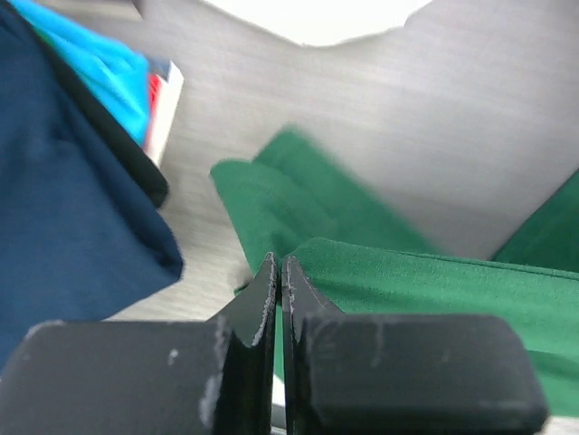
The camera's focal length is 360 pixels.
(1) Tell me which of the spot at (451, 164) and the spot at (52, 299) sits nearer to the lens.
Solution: The spot at (52, 299)
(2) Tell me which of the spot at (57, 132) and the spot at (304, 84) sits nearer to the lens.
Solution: The spot at (57, 132)
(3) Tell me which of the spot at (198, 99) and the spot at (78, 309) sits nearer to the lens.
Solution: The spot at (78, 309)
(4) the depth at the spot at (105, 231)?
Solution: 20.7cm
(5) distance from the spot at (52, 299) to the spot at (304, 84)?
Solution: 25.4cm
